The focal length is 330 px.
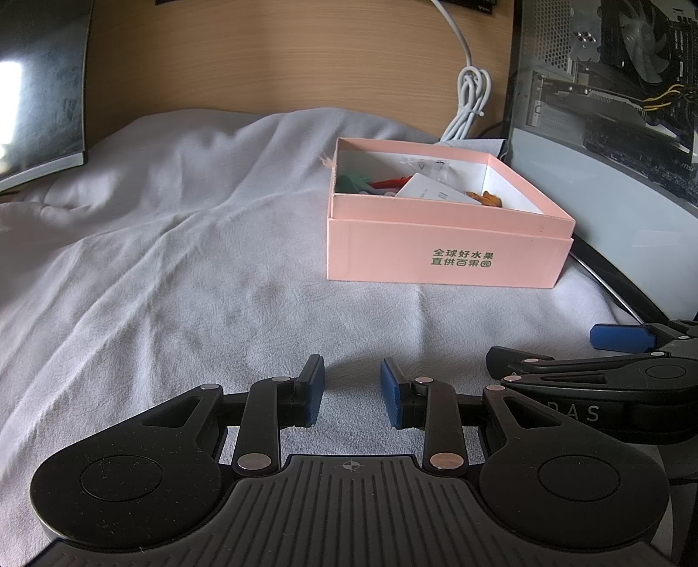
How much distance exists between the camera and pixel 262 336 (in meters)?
0.19

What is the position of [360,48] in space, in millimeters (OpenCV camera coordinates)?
(14, -327, 359)

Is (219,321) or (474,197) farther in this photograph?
(474,197)

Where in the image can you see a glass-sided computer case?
[611,131]

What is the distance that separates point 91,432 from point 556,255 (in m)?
0.34

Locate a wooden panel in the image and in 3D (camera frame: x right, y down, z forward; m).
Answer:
[271,57], at (-0.107, -0.311, 0.351)

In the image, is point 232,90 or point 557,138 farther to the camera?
point 232,90

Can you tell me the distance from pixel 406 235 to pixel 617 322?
0.604 ft

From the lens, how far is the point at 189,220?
297mm

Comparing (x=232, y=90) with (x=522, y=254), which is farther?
(x=232, y=90)

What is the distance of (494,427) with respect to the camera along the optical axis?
2.82 inches

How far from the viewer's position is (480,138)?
1.378ft

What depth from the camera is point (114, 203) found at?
30.4 cm

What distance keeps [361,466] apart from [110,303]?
0.753ft

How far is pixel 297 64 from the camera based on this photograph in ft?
1.19

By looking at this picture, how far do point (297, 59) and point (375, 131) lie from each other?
15.1 cm

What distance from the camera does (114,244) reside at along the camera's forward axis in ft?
0.84

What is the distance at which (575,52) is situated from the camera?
219mm

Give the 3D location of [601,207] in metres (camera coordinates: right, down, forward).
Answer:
(0.241, -0.077, 0.239)
